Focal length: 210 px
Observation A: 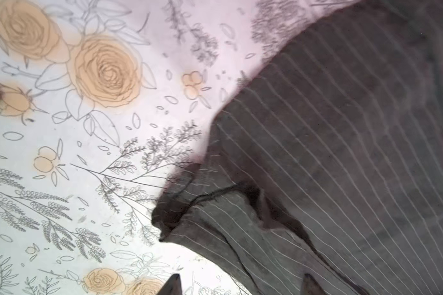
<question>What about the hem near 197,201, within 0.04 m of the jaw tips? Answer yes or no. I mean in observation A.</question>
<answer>no</answer>
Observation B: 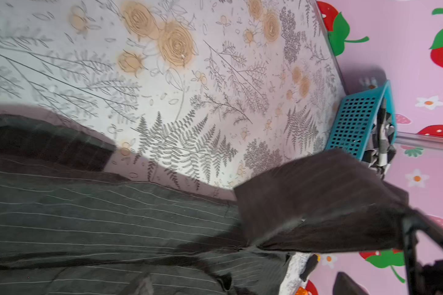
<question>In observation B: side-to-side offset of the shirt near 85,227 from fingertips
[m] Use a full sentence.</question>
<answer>The left-right offset of the shirt near 85,227 with respect to the end effector is 0.152 m left.</answer>
